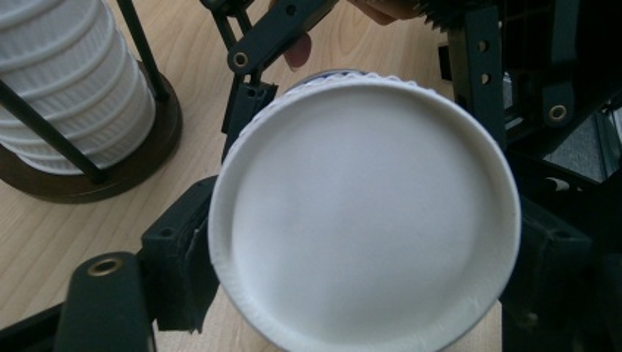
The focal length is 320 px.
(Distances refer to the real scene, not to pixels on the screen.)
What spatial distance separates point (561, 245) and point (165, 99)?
209 mm

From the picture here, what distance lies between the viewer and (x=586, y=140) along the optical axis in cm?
112.2

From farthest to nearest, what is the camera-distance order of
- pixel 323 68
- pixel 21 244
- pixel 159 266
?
pixel 323 68 > pixel 21 244 > pixel 159 266

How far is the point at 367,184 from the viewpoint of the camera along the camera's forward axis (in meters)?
0.067

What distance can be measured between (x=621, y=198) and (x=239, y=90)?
0.290 m

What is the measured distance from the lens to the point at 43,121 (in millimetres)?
129

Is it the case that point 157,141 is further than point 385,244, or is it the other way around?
point 157,141

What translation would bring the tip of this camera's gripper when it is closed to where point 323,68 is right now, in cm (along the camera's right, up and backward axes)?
(0.0, 9.1, -13.7)

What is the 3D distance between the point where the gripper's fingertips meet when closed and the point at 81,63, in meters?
0.120

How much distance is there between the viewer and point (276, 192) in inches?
2.67

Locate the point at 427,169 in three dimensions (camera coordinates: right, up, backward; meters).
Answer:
(0.024, 0.001, -0.066)

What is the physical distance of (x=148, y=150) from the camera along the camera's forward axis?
7.36 inches

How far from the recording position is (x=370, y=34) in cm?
27.5

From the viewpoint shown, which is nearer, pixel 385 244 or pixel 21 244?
pixel 385 244

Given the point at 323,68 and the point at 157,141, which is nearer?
the point at 157,141

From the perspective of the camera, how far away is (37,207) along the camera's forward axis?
0.573 feet

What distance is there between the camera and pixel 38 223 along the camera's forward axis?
0.171m

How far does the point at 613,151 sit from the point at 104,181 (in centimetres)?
150.9

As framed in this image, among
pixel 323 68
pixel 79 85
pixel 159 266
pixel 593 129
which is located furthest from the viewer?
pixel 593 129

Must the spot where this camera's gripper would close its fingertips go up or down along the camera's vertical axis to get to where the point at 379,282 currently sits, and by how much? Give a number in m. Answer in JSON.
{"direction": "down", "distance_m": 0.017}

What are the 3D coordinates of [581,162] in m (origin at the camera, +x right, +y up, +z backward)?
(0.924, 0.045, -1.069)

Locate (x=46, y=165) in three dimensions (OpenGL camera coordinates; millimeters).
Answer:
(-140, 5, -167)

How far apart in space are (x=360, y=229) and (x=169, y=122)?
168 mm

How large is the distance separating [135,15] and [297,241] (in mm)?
152

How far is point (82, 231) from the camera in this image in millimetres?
171

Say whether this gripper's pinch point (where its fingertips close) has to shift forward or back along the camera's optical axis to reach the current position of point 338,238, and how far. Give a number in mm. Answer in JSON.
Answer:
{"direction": "back", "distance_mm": 44}

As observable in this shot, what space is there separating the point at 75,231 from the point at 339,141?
175 millimetres
